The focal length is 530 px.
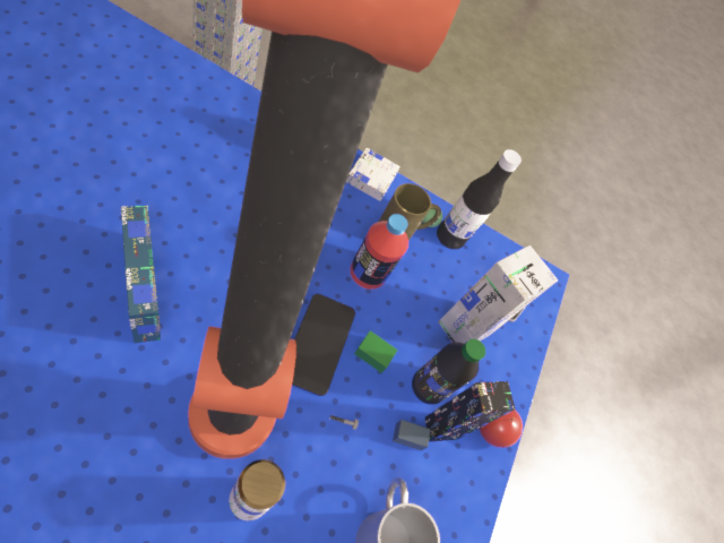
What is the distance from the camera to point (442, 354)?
0.760 m

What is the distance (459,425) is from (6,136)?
0.841 meters

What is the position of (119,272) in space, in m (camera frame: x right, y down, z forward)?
(-0.367, 0.001, 0.808)

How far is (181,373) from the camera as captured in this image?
76.1cm

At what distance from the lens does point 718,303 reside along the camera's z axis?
2302 mm

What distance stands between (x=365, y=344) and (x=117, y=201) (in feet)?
1.517

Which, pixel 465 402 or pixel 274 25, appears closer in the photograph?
pixel 274 25

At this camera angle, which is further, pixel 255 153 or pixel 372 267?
pixel 372 267

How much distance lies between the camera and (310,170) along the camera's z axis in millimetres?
333

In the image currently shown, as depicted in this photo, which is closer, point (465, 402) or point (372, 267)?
point (465, 402)

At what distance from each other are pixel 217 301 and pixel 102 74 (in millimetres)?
505

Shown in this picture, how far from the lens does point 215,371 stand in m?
0.548

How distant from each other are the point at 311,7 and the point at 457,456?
2.358ft

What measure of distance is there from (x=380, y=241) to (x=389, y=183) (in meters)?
0.231

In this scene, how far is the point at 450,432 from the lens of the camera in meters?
0.770

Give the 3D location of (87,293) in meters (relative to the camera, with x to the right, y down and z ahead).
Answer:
(-0.400, 0.032, 0.779)

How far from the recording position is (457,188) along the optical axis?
2194mm

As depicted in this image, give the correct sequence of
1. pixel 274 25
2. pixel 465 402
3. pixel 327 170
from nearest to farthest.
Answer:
1. pixel 274 25
2. pixel 327 170
3. pixel 465 402

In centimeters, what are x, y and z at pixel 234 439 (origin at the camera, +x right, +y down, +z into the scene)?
(-16.8, 22.1, 70.5)

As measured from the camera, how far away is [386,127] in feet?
7.384

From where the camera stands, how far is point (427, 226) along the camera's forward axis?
98.1 cm

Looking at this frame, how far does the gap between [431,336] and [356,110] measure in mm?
644

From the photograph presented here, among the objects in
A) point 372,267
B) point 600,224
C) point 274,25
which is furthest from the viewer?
point 600,224
